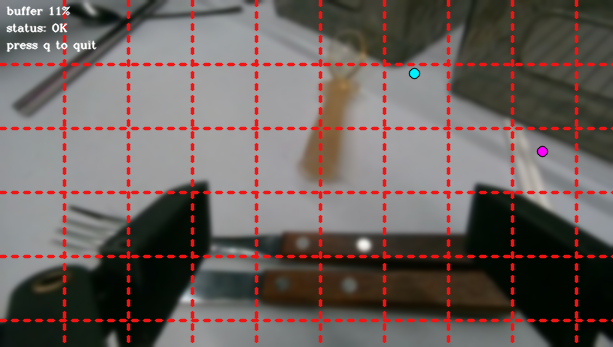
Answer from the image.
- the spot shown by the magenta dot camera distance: 16.8 cm
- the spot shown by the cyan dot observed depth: 22.3 cm
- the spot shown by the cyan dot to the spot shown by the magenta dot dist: 9.5 cm
